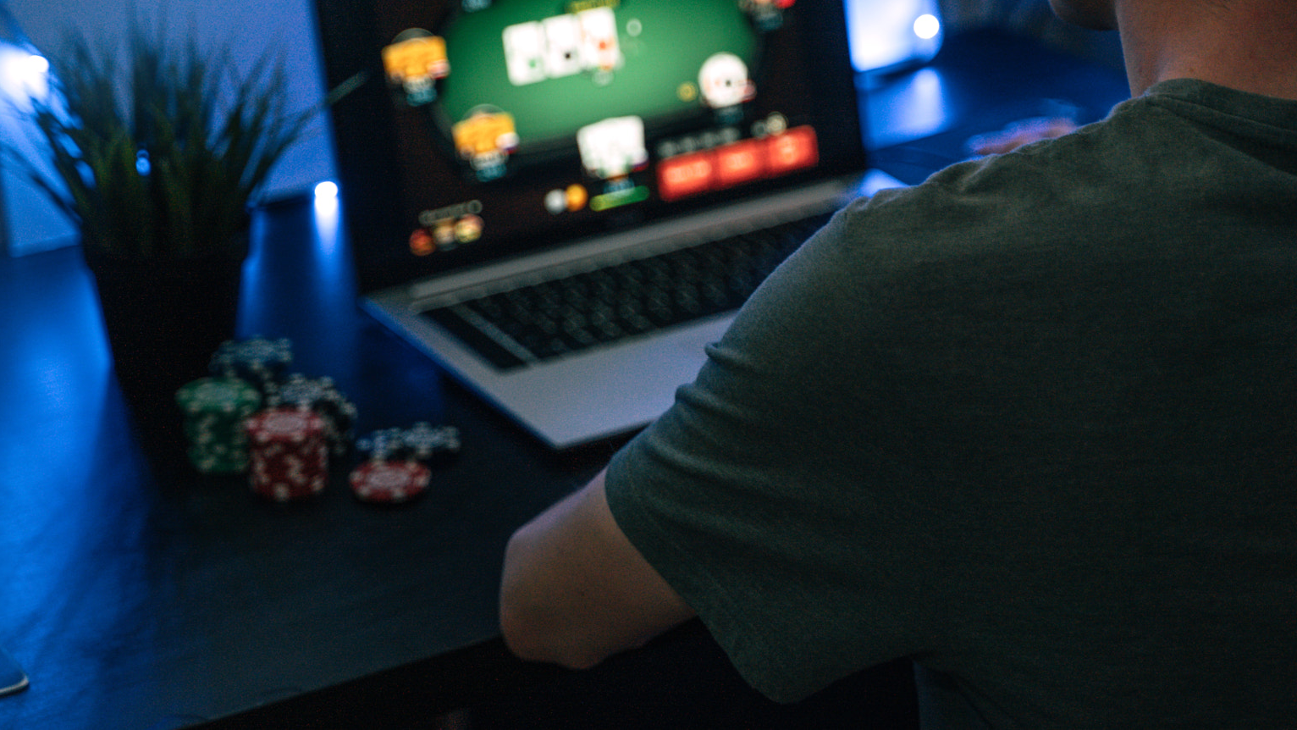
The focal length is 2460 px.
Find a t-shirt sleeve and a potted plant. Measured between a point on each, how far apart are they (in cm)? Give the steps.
T-shirt sleeve: pixel (787, 481), depth ≈ 108.1 cm
Potted plant: pixel (158, 190), depth ≈ 147.1 cm
Gap across the image ≈ 38.0 cm
Depth gap = 147.1 − 108.1 = 39.0 cm
Straight-line distance = √(gap across the image² + depth gap²) = √(38.0² + 39.0²) = 54.5 cm
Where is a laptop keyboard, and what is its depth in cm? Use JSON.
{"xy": [623, 295], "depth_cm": 154.5}
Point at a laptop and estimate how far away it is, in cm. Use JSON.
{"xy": [588, 120], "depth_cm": 165.6}
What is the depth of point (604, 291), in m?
1.554
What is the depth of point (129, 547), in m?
1.316
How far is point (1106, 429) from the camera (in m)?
1.042
